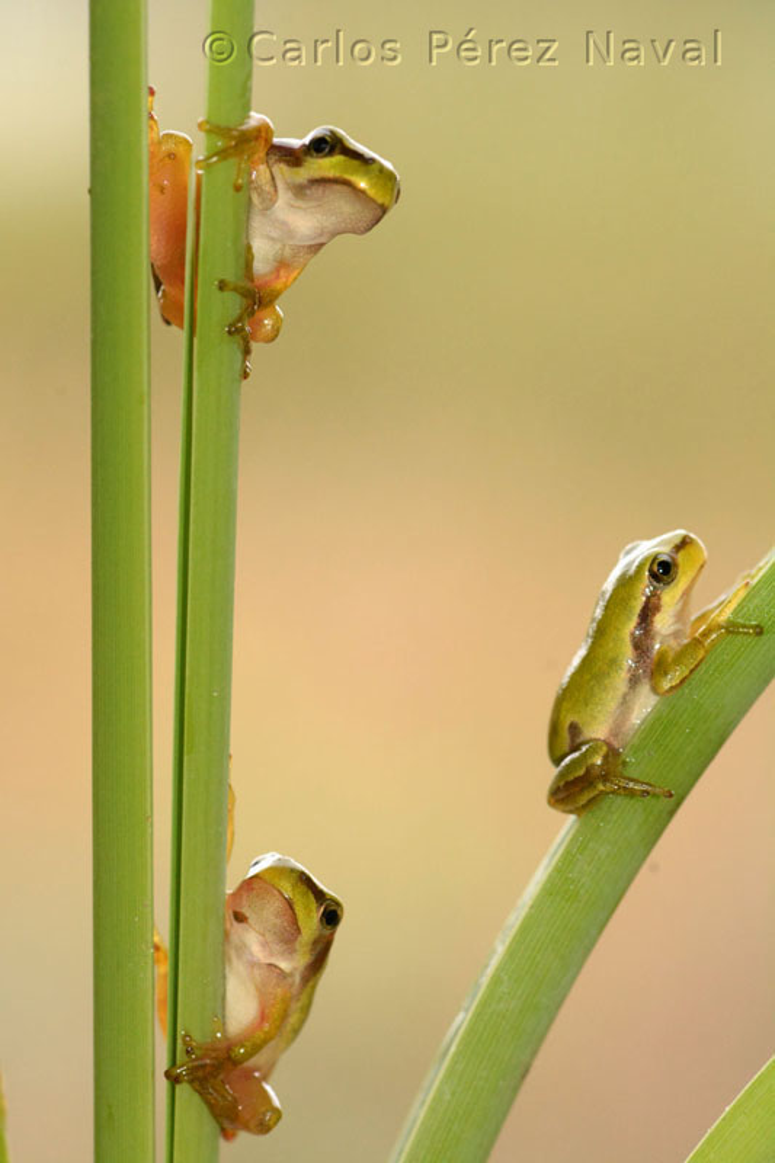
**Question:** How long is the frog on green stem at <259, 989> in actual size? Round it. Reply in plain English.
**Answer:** Approximately 2 cm.

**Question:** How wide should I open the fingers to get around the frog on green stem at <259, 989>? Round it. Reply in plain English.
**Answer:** That'd be about 1 cm.

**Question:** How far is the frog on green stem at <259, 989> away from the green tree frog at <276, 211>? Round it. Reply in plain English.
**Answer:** 5 cm

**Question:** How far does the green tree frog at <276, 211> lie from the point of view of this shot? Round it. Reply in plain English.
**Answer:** Maybe 12 cm.

